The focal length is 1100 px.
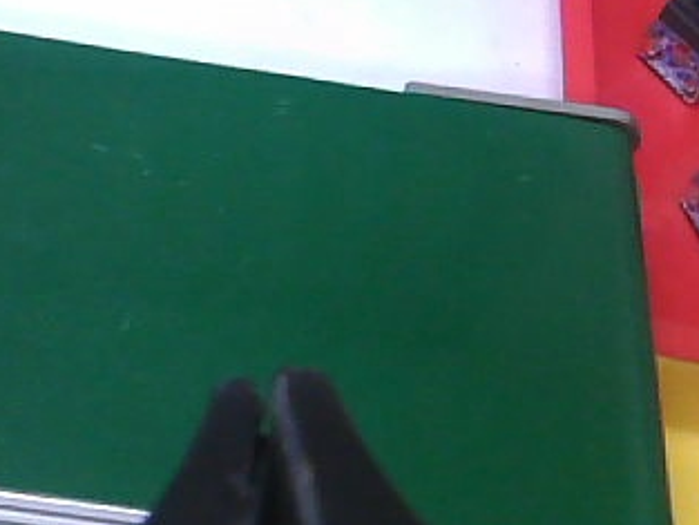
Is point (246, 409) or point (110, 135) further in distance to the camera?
point (110, 135)

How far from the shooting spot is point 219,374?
0.301 metres

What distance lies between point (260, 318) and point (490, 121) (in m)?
0.105

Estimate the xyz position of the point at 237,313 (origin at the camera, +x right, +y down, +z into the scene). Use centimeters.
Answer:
(-3.1, 1.4, 31.1)

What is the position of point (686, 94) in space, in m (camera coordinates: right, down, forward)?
(0.140, -0.070, 0.468)

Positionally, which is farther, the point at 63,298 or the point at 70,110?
the point at 70,110

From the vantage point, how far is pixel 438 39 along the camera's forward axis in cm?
46.9

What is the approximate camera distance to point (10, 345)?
0.965 ft

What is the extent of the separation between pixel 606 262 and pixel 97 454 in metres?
0.160

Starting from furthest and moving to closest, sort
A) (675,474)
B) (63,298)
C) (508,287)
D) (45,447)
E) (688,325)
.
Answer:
(688,325) > (675,474) > (508,287) > (63,298) > (45,447)

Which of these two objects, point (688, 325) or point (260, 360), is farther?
point (688, 325)

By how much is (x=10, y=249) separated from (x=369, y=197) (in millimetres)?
108

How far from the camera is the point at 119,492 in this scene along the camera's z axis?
0.919ft

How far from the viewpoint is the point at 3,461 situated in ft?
0.913

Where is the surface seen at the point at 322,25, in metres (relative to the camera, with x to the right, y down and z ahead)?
(-0.011, -0.101, 0.463)

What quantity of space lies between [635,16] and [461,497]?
27.9 cm

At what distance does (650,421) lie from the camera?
31.7cm

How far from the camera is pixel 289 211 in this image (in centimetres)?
33.0

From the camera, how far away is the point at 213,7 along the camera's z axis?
45.8 cm

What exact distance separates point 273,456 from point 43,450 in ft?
0.664

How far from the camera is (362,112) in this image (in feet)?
1.157

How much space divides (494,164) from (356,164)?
0.044 meters

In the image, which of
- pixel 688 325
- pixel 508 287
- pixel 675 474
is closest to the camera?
pixel 508 287
